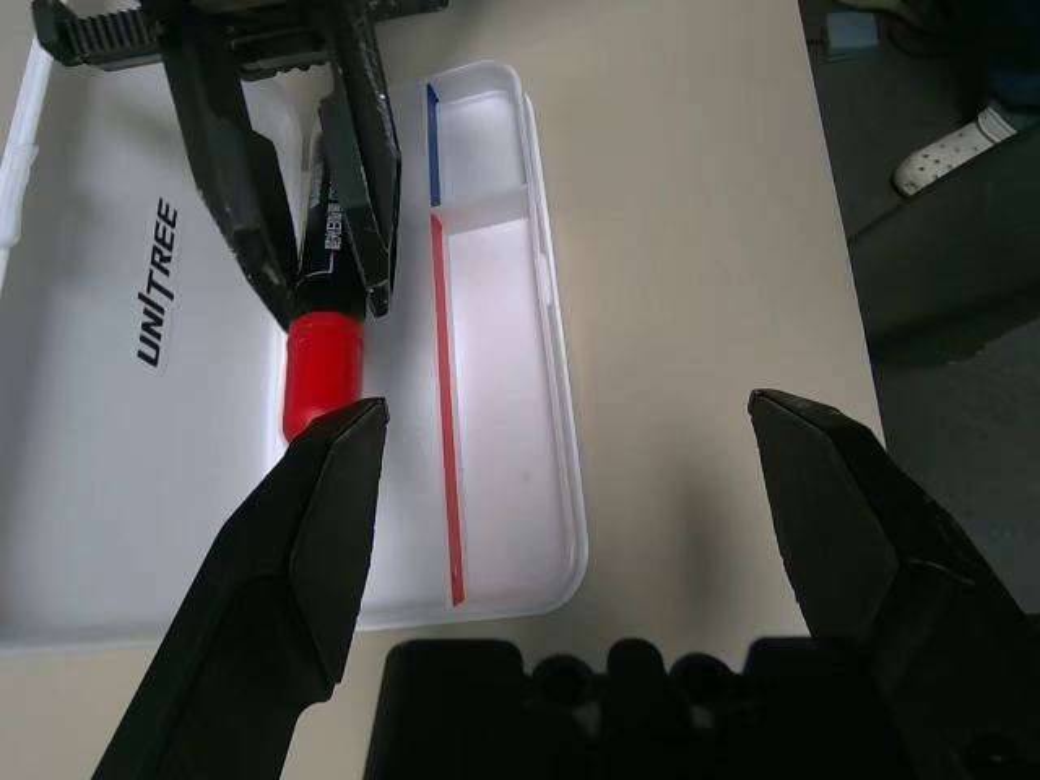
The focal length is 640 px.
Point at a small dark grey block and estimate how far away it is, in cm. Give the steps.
Position in the image: (853, 25)
Opposite edges: (826, 34), (876, 34)
Size in pixels = 876 - 826 = 50 px
Actual size ~ 7.6 cm
Distance = focal length * actual size / size in pixels = 640 * 7.6 / 50 = 97.3 cm
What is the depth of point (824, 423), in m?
0.096
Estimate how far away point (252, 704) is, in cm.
7.7
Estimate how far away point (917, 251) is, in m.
0.357
